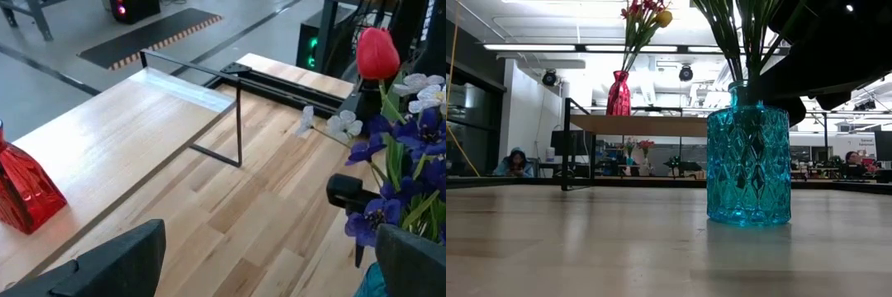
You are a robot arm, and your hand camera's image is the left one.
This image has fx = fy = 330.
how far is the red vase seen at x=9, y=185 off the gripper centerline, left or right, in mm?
left 235 mm
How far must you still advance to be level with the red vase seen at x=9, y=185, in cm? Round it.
about 19 cm
